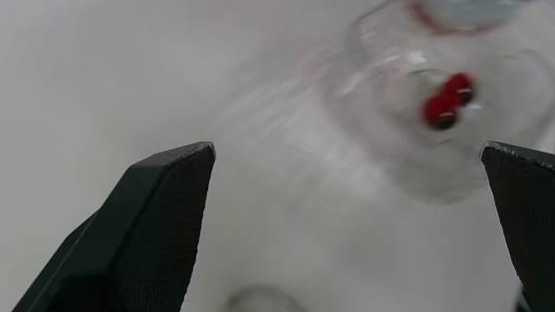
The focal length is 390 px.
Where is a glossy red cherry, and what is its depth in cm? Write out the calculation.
Pixel: (458, 85)
Edges: (448, 80), (474, 94)
Size in the image = sqrt((474 - 448)**2 + (94 - 80)**2) = 30 px
Real size ~ 2.7 cm
Depth = focal length * real size / size in the image = 390 * 2.7 / 30 = 35.1 cm
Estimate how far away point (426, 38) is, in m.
0.416
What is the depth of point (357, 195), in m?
0.283
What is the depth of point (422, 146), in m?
0.329
